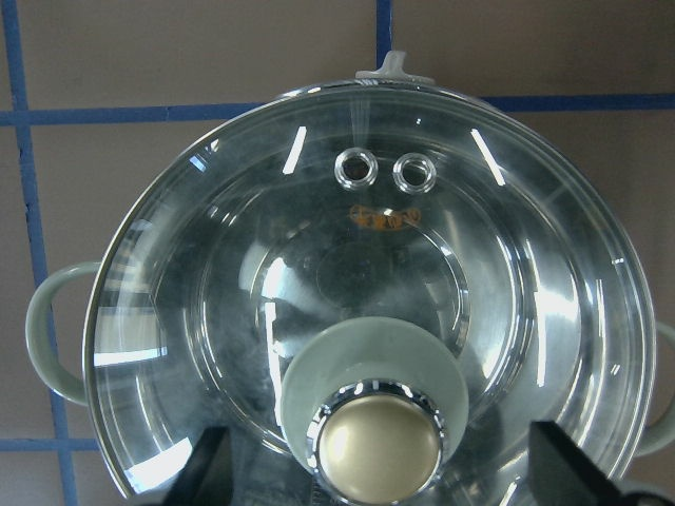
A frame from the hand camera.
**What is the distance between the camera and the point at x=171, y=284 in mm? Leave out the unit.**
215

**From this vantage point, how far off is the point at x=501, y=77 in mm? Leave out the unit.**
313

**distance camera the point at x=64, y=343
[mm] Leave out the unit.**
347

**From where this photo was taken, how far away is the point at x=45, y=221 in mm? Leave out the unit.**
331

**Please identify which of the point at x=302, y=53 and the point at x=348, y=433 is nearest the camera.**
point at x=348, y=433

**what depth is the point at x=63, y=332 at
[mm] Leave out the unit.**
346

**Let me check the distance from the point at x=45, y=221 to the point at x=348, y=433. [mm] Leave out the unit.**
285

